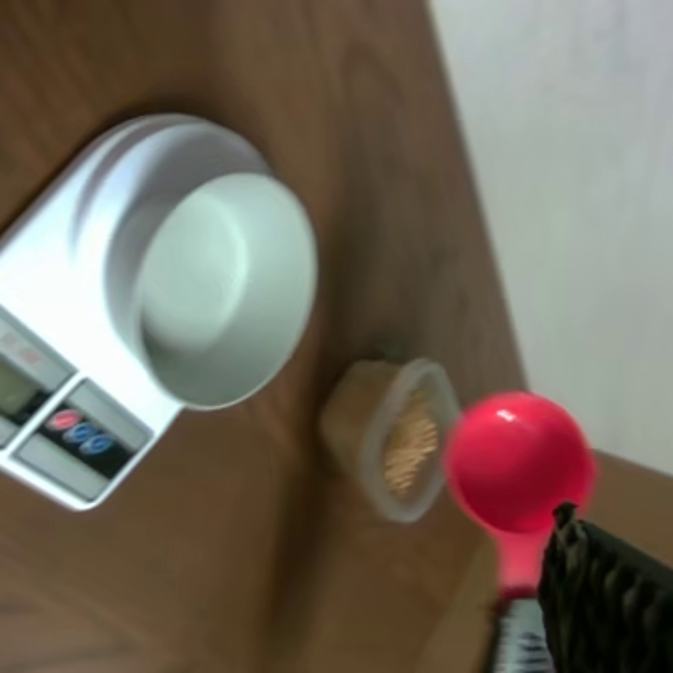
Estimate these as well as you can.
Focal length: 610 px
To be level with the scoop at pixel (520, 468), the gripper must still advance 0.154 metres.
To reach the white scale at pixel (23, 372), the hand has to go left.
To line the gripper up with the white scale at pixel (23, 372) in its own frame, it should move 0.122 metres to the left and 0.077 metres down.
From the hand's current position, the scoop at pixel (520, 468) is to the right.
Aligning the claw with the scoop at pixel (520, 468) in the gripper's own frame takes 0.116 metres to the right and 0.105 metres down.
